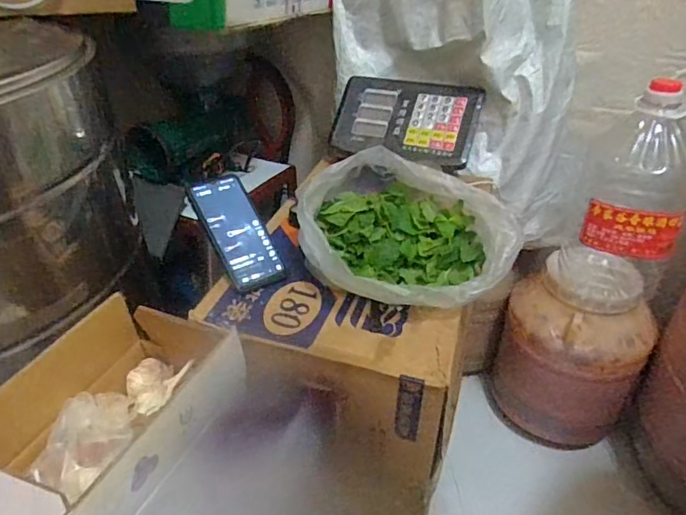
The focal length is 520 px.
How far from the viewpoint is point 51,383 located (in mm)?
543

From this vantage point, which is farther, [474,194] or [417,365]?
[474,194]

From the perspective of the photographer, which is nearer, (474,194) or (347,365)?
(347,365)

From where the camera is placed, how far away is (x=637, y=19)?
86.0 cm

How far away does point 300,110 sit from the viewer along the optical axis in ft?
3.66

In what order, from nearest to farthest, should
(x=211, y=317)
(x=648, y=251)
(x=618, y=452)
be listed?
(x=211, y=317) → (x=648, y=251) → (x=618, y=452)

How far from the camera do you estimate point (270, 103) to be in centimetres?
106.8

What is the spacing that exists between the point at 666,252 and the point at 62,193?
2.759 feet

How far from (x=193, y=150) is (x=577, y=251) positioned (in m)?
0.72

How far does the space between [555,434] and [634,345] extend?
0.747 ft

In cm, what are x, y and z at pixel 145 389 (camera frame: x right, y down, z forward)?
(-23.7, 15.9, 61.1)

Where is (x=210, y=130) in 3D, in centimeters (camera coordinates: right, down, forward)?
(-25.6, -24.5, 99.0)

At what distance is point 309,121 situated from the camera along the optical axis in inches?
44.39

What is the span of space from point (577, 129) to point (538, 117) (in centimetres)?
21.3

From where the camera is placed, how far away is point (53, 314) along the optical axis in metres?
0.60

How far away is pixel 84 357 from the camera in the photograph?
57.9 cm

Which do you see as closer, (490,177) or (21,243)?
(21,243)

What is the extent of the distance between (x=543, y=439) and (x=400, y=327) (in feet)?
2.04

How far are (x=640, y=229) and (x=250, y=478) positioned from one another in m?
0.64

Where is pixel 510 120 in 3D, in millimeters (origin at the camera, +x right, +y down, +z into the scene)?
(270, -221, 849)

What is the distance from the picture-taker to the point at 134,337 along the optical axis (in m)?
0.64

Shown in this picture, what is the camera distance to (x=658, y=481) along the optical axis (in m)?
0.96

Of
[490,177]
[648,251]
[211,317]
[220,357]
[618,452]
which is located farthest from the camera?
[618,452]
